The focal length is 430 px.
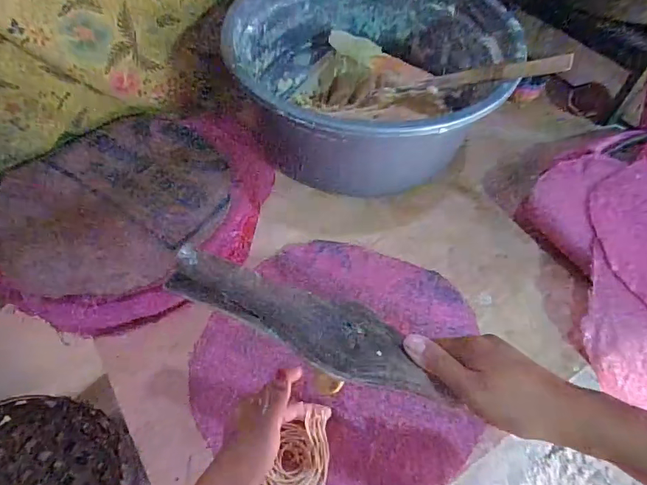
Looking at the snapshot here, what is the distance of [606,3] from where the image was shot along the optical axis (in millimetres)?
723

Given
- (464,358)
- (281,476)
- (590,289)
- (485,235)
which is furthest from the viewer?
(485,235)

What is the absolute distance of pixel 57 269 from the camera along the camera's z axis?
0.545 meters

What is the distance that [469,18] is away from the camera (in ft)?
2.395

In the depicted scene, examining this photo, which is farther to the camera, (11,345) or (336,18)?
(11,345)

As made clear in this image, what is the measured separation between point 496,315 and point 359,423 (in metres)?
0.240

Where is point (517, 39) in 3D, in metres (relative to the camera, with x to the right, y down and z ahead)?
(0.276, -0.288, 0.640)

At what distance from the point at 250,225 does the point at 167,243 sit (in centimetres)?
11.9

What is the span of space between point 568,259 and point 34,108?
0.808 m

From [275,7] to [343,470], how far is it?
702 mm

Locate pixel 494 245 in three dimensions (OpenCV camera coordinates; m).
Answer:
(0.252, 0.007, 0.649)

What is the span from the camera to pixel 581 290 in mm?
572

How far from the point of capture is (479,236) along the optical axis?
0.658m

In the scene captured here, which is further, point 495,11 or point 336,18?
point 336,18

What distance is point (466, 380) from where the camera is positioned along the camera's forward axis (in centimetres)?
32.3

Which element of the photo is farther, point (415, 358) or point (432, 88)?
point (432, 88)

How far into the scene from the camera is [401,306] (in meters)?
0.573

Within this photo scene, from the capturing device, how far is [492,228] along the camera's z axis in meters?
0.669

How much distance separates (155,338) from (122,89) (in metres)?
0.416

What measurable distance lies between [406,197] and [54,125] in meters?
0.578

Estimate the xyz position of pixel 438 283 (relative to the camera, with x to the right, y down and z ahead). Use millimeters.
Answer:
(157, 58, 597)

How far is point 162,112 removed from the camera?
0.756 meters

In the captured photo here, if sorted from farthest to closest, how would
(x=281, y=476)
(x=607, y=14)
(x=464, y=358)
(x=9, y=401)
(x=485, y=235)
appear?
(x=9, y=401) > (x=607, y=14) > (x=485, y=235) > (x=281, y=476) > (x=464, y=358)
